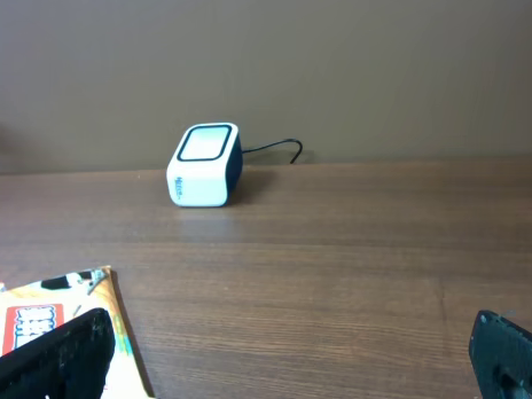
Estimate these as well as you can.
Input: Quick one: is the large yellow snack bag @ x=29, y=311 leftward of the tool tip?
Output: yes
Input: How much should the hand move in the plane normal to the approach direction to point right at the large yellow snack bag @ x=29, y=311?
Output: left by 9.0 in, then down by 6.1 in
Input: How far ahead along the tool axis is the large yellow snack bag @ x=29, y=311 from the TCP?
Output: 6.8 in
